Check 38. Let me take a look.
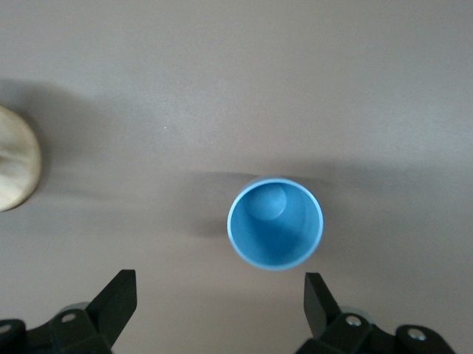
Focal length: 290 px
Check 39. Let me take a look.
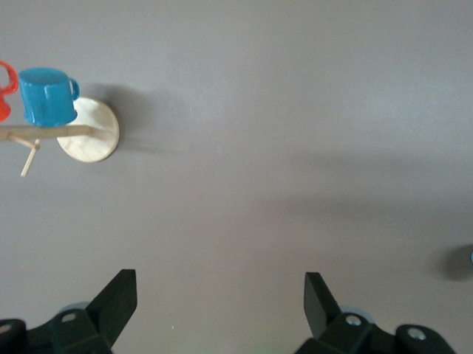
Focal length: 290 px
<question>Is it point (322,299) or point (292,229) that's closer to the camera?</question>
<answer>point (322,299)</answer>
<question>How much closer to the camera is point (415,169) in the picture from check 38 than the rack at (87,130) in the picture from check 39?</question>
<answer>23.1 cm</answer>
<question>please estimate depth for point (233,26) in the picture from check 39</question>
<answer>approx. 53.5 cm</answer>
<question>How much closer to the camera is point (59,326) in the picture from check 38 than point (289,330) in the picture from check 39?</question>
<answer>55.7 cm</answer>
